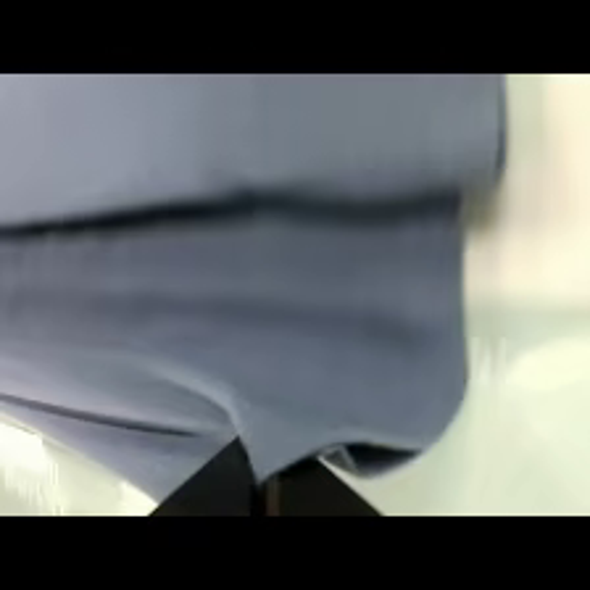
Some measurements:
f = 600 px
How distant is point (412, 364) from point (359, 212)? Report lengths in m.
0.059 metres

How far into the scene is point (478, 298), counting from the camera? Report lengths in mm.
198 millimetres

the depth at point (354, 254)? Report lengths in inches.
8.7 inches

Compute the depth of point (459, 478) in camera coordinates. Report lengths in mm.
219 millimetres

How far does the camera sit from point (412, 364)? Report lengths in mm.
221 millimetres

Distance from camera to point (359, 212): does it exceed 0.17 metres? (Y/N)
Y

